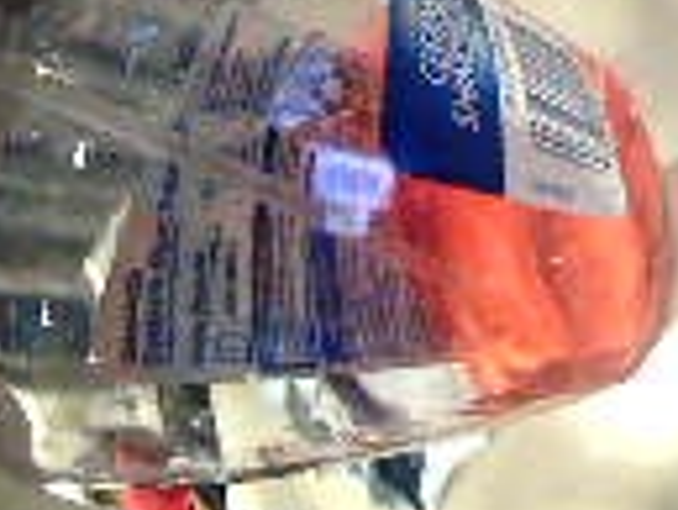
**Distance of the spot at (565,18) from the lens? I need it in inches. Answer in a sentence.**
The z-distance from the camera to the spot at (565,18) is 8.7 inches.

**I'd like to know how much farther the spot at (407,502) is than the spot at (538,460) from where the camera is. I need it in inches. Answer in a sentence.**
Along the depth axis, the spot at (407,502) lies beyond the spot at (538,460) by 2.6 inches.

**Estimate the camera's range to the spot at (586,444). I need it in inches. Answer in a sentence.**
In camera coordinates, the spot at (586,444) has a depth of 7.3 inches.

